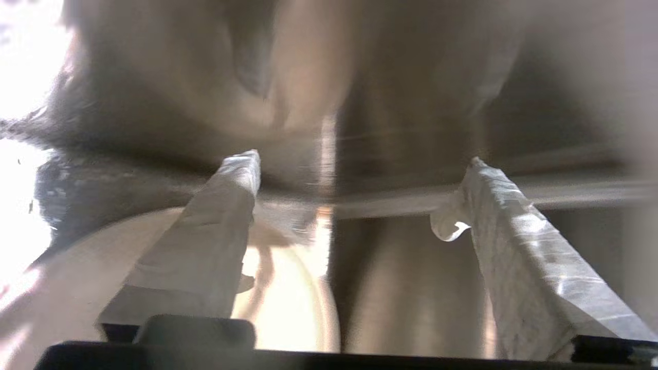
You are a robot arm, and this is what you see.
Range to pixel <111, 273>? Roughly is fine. It's about 0.18 m away.
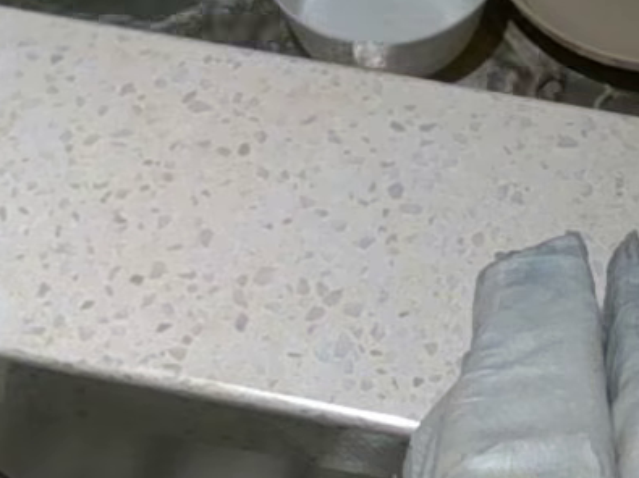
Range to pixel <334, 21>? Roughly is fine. It's about 0.58 m away.
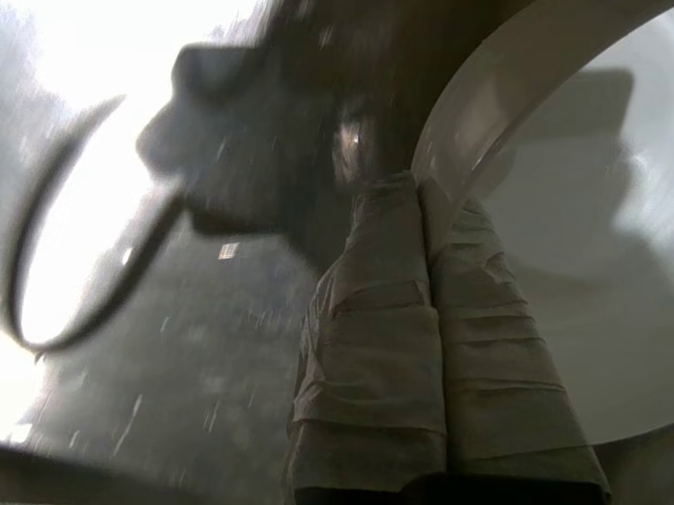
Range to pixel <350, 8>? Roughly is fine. It's about 0.16 m away.
